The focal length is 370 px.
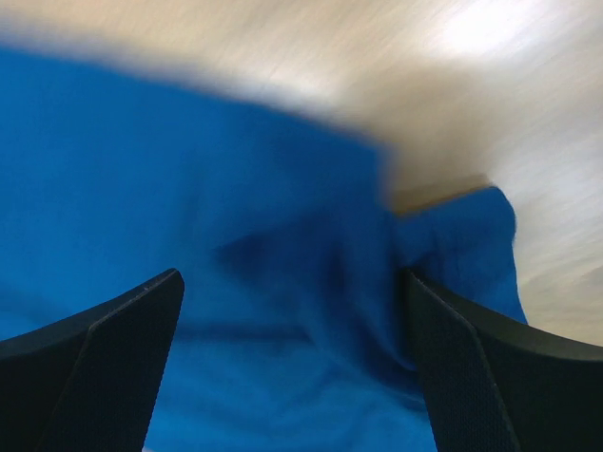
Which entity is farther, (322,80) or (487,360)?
(322,80)

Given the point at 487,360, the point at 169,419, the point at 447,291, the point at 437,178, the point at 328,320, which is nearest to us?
the point at 487,360

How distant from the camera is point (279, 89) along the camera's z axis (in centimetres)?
14.0

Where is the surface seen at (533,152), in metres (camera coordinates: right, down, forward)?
(0.077, -0.025, 0.123)

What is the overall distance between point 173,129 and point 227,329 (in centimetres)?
9.6

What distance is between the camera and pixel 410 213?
0.14m

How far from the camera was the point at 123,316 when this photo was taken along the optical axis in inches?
3.98

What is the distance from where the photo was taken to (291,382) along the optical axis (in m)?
0.18

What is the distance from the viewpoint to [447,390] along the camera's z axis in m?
0.10

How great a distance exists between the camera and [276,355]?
0.585 ft

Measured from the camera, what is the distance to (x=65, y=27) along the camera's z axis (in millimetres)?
158

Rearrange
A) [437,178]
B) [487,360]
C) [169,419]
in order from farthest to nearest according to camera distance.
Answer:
[169,419], [437,178], [487,360]

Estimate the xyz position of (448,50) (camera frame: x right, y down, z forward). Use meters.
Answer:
(0.048, -0.057, 0.120)

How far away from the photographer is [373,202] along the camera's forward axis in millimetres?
138

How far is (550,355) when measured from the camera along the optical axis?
6.1 cm

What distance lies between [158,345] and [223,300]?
0.05 m

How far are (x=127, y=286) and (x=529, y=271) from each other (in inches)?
7.04

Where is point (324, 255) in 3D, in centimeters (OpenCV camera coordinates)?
(0.9, 1.2, 15.0)

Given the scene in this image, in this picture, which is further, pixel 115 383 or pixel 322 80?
pixel 322 80

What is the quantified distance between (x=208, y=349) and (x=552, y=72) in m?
0.18

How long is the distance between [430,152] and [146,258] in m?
0.13

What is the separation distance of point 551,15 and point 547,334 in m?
0.09

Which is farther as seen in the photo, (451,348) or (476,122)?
(476,122)
